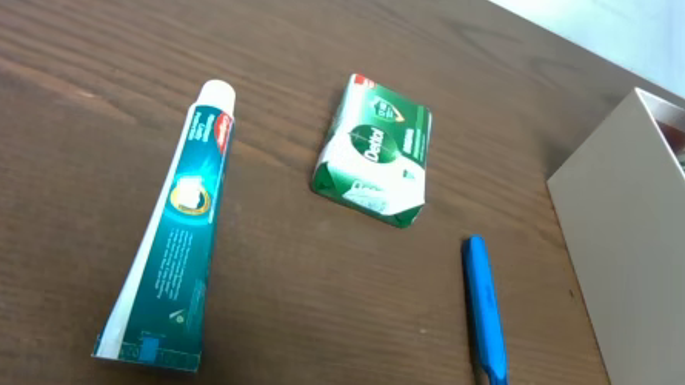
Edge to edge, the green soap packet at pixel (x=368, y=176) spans 5 centimetres.
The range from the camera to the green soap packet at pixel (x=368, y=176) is 25 centimetres.
